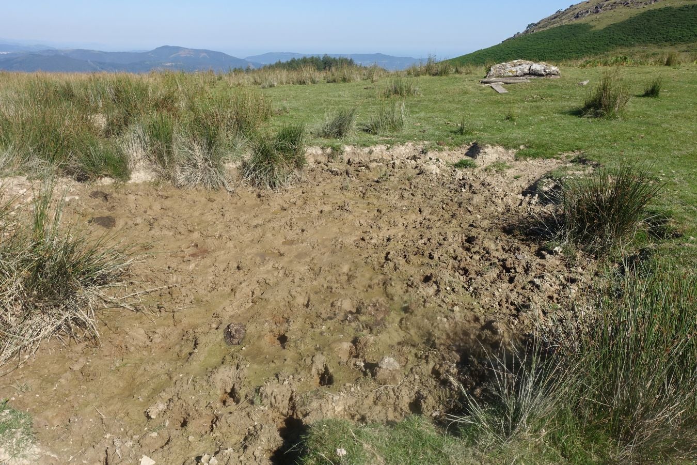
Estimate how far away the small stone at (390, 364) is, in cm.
294.3
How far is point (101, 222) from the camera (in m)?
4.793
